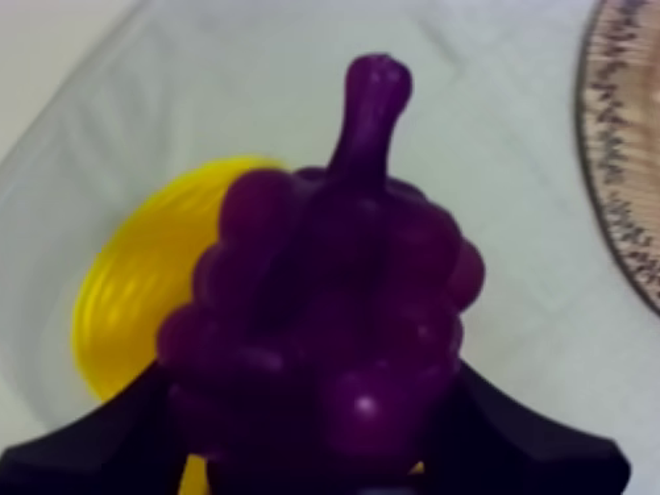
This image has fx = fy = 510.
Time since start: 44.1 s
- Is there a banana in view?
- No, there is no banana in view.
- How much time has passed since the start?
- 44.1 seconds
- Please report the distance between the lens and the yellow basket at (128, 310). Give it in centimetres. A rough figure will do.
- 34 cm
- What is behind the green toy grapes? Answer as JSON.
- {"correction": "the toy grapes are purple, not green", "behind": "a round yellow object"}
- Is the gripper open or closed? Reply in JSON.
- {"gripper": "open"}
- Compare the depth of the spot at (550, 320) and the spot at (29, 269); which is closer to the camera?
- the spot at (550, 320)
